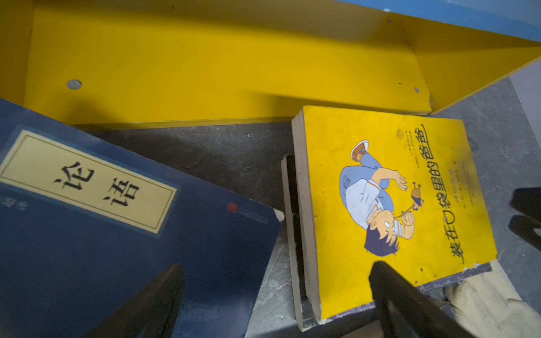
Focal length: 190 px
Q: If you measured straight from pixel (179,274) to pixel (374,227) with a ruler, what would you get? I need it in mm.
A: 148 millimetres
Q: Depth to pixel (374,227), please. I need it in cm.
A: 16 centimetres
